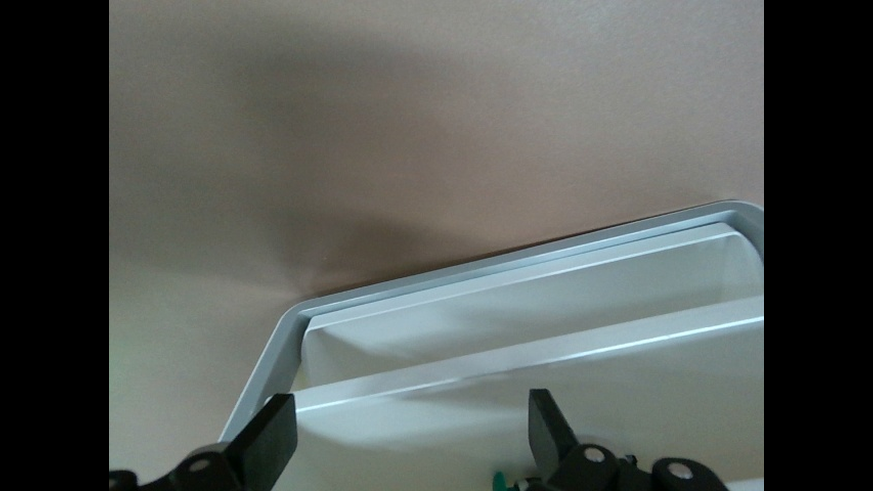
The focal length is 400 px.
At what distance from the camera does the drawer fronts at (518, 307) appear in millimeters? It's 223 millimeters away.
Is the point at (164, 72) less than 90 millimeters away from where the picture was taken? nope
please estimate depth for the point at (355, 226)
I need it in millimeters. I'd say 233 millimeters.
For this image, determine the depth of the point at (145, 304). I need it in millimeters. 269 millimeters or so.
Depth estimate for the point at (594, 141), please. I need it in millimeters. About 203 millimeters.
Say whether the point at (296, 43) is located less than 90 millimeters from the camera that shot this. nope
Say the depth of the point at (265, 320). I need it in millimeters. Close to 275 millimeters.
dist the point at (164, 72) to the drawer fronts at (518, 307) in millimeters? About 214 millimeters, straight-line.
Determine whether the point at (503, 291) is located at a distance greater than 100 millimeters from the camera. yep
